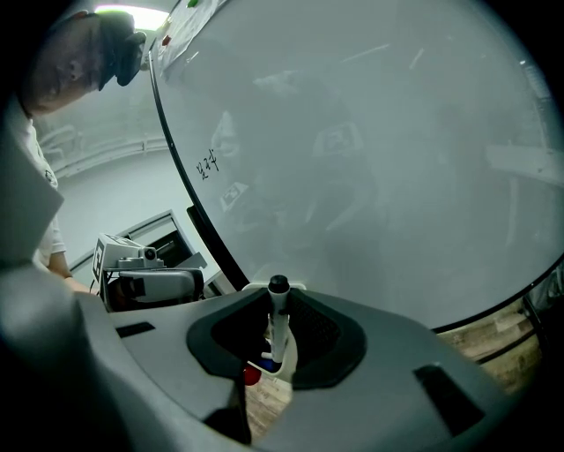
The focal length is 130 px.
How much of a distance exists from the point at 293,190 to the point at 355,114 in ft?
0.25

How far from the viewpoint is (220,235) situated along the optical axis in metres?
0.20

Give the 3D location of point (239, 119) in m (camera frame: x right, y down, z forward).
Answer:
(-0.041, -0.103, 0.108)

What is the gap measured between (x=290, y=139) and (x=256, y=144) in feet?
0.11

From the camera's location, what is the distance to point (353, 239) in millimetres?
107

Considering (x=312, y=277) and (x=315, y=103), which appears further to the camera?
(x=312, y=277)

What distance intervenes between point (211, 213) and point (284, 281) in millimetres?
150

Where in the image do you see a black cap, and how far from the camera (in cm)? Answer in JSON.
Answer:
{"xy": [278, 283], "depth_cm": 10.2}

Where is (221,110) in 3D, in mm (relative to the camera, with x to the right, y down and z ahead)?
(-64, -122, 111)

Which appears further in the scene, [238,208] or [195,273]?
[238,208]

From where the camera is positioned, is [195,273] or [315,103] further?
[195,273]

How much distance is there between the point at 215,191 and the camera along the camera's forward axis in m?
0.16

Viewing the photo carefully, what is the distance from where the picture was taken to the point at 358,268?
0.12 metres

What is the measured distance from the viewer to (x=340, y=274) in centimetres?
12.9

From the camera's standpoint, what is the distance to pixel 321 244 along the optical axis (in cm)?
12.5

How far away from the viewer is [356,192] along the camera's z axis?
0.09m

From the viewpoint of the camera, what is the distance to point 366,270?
0.370 ft

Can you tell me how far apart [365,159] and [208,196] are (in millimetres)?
190
